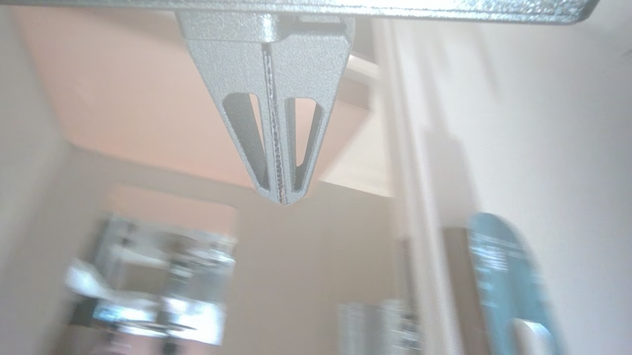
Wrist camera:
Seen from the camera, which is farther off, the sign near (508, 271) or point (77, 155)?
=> Point (77, 155)
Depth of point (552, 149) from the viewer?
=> ~60.4 cm
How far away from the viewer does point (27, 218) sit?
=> ~73.8 cm
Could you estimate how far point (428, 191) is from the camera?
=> ~42.6 cm
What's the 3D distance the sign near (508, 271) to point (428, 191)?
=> ~13.3 cm
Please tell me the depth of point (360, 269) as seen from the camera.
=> ~101.0 cm
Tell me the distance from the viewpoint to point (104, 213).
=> ~81.1 cm
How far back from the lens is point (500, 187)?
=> ~48.9 cm
